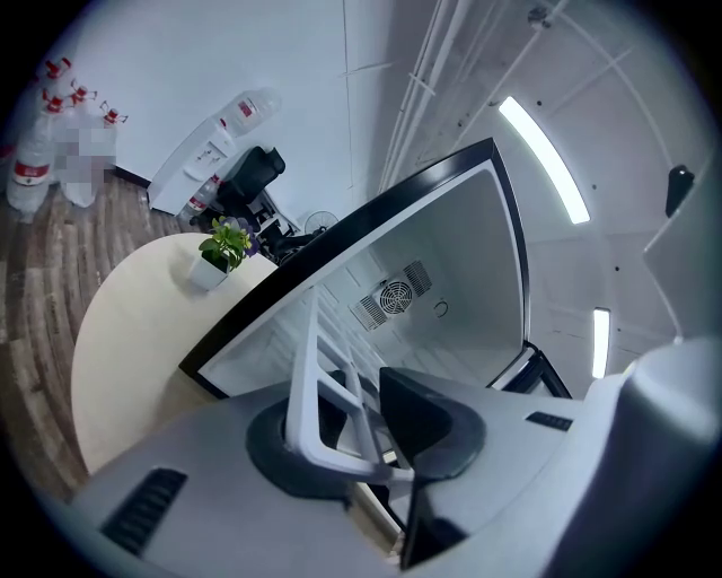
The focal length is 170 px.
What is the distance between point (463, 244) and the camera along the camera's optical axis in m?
0.28

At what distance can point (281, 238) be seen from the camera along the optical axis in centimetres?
238.0

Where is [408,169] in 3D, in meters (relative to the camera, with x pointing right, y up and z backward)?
(1.034, 2.568, -3.188)

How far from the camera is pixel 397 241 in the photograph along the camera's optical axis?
1.194 feet

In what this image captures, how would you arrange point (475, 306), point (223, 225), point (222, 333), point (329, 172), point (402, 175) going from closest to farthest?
point (222, 333)
point (223, 225)
point (475, 306)
point (329, 172)
point (402, 175)

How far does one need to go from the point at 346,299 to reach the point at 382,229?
262 millimetres

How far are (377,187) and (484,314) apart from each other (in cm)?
473.4

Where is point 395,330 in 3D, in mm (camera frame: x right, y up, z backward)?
(91, -113, -442)

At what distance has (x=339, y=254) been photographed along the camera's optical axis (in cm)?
14.0

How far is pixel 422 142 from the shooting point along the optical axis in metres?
2.40

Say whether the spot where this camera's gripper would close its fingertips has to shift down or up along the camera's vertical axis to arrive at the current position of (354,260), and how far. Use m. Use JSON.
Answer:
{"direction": "up", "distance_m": 0.113}

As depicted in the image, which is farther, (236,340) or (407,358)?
(407,358)

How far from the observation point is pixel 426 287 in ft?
1.38

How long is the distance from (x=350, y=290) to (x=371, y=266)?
72mm

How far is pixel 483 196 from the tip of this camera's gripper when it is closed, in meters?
0.23

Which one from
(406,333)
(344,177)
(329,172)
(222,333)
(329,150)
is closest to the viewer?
(222,333)

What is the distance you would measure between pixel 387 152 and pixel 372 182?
1.15m

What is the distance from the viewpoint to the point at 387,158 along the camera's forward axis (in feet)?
8.99

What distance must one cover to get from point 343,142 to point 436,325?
2.86m

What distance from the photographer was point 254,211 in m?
1.96

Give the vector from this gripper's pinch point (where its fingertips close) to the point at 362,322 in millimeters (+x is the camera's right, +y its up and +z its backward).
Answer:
(-4, -31, -306)

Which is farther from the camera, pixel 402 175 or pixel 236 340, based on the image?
pixel 402 175

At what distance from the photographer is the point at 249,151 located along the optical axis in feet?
4.15

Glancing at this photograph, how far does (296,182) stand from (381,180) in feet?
7.01

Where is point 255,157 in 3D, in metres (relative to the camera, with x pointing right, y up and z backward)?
(-1.118, 1.385, -1.366)

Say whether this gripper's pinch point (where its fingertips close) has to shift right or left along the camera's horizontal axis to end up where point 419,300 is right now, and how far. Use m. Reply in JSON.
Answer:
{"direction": "right", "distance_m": 0.142}
